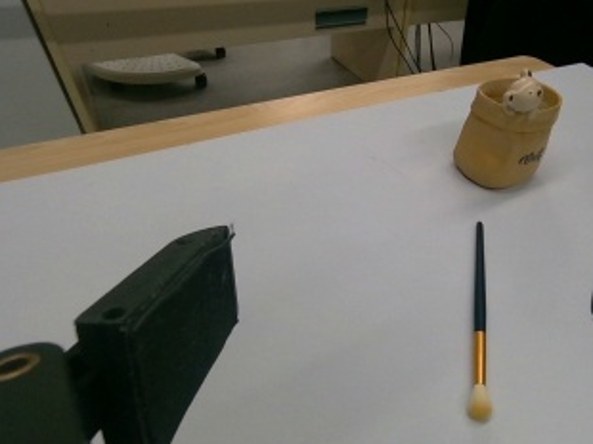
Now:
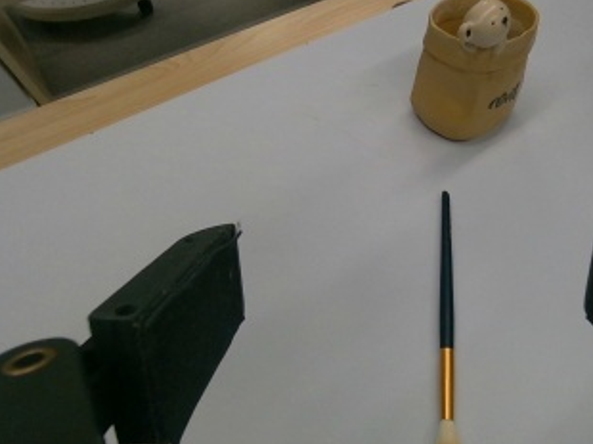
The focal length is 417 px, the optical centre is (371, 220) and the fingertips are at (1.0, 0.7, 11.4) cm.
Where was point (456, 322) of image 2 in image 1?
[488, 315]
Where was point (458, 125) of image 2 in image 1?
[492, 174]
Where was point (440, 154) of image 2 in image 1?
[475, 196]
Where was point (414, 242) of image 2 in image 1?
[452, 255]
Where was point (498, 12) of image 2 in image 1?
[534, 87]
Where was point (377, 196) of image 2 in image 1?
[421, 219]
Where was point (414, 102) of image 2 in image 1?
[455, 155]
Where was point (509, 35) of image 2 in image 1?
[540, 107]
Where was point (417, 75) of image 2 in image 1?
[462, 133]
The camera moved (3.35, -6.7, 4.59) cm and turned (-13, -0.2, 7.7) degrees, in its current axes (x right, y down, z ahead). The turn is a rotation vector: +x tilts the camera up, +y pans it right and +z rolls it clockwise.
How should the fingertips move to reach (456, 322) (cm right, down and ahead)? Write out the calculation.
Match in image 1: (488, 315)
Lens distortion: small
Corrected for the turn = (488, 315) rotated by (13, 0.2, -7.7) degrees = (492, 203)
Shift in y = 203 - 322 = -119 px
Pixels from centre = 203 - 220 = -17 px
Depth = (focal length × move down - pixels from centre × move ahead) / shift = (417 × (-6.7) - (-17) × 4.59) / (-119) = (-2793.9 - (-78.03)) / (-119) = -2715.87 / (-119) = 22.8 cm
Right of the camera = (x - centre x) × depth / focal length = (456 - 371) × 22.8 / 417 = 4.6 cm
Down from the camera = (y - centre y) × depth / focal length = (322 - 220) × 22.8 / 417 = 5.6 cm
Offset = (right, down, depth) - fingertips = (4.6, 5.6, 22.8) - (1.0, 0.7, 11.4) = (3.6, 4.9, 11.4) cm
Between the fingers? no
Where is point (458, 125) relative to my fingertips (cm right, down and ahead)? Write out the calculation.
Match in image 1: (492, 174)
Lens distortion: small
Corrected for the turn = (492, 174) rotated by (13, 0.2, -7.7) degrees = (486, 57)
Shift in y = 57 - 125 = -68 px
Pixels from centre = 57 - 220 = -163 px
Depth = (focal length × move down - pixels from centre × move ahead) / shift = (417 × (-6.7) - (-163) × 4.59) / (-68) = (-2793.9 - (-748.17)) / (-68) = -2045.73 / (-68) = 30.1 cm
Right of the camera = (x - centre x) × depth / focal length = (458 - 371) × 30.1 / 417 = 6.3 cm
Down from the camera = (y - centre y) × depth / focal length = (125 - 220) × 30.1 / 417 = -6.9 cm
Offset = (right, down, depth) - fingertips = (6.3, -6.9, 30.1) - (1.0, 0.7, 11.4) = (5.3, -7.6, 18.7) cm
Between the fingers? no
